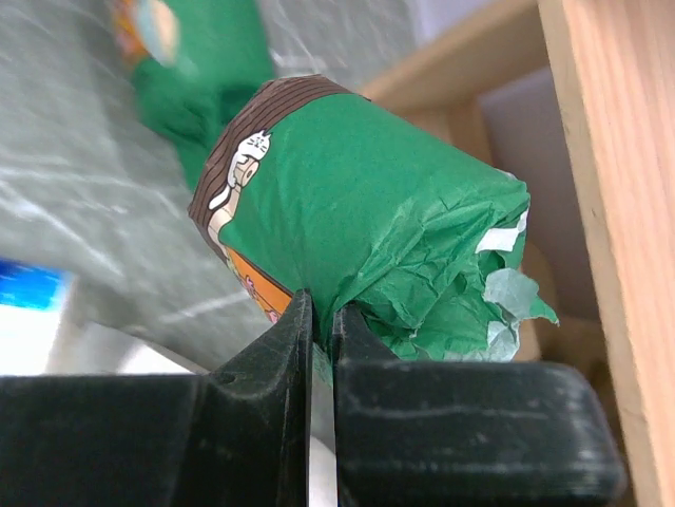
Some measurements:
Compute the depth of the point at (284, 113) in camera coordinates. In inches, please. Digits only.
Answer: 5.8
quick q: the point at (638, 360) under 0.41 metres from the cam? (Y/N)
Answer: Y
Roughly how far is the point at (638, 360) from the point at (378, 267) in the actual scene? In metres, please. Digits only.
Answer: 0.200
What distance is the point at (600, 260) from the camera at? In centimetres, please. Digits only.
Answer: 22.7
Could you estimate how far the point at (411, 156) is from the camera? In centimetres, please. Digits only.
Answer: 13.0
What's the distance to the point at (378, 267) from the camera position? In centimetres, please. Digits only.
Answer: 11.9
